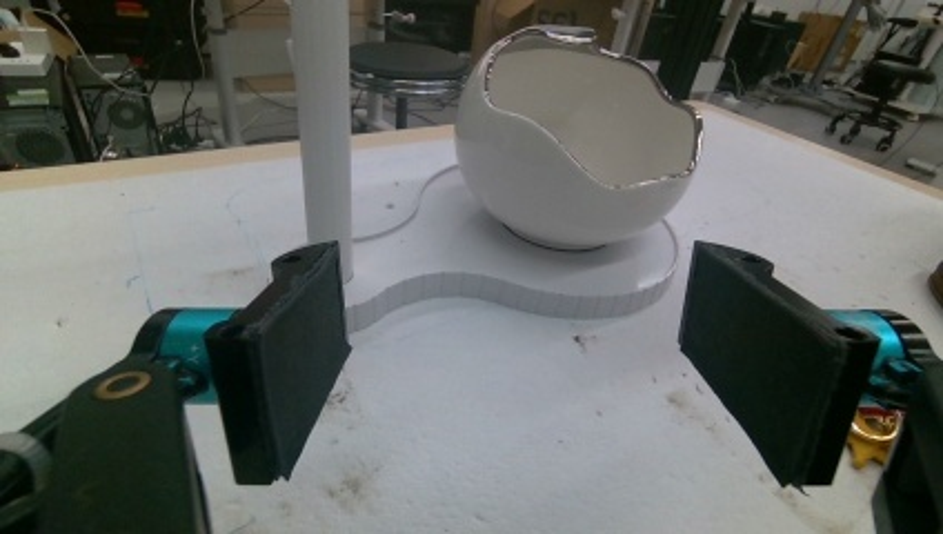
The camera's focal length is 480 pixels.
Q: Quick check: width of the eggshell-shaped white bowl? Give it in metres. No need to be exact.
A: 0.12 metres
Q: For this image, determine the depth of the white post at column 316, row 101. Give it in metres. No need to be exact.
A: 0.18 metres
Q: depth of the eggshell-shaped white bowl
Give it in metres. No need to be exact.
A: 0.33 metres
